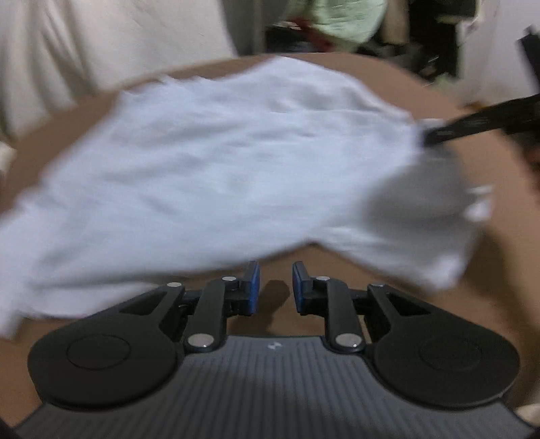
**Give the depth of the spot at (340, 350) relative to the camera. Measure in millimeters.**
58

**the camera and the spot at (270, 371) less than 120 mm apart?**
yes

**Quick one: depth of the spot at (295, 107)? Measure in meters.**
0.293

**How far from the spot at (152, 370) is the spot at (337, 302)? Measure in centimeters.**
6.5

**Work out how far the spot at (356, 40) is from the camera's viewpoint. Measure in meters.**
0.796

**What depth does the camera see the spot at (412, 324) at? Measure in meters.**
0.062

